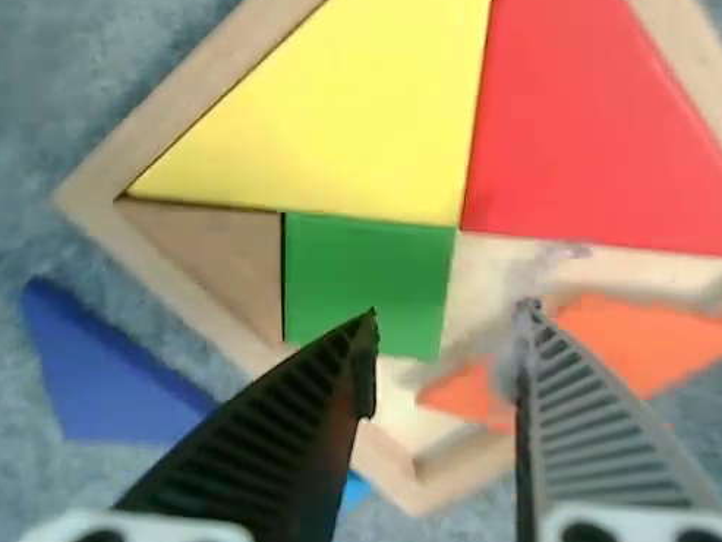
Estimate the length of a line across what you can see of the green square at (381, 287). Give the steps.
True size ≈ 3.6 cm
Edge pixels: (282, 278), (445, 294)
Apparent size = sqrt((445 - 282)^2 + (294 - 278)^2) = 164 px
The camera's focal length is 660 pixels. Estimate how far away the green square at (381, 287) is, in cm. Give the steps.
Distance = focal length * true size / apparent size = 660 * 3.6 / 164 = 14.5 cm
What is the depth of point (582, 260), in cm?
14.5
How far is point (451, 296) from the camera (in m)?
0.152
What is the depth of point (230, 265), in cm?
14.5
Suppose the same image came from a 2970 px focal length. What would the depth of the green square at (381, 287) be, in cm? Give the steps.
Distance = focal length * true size / apparent size = 2970 * 3.6 / 164 = 65.2 cm
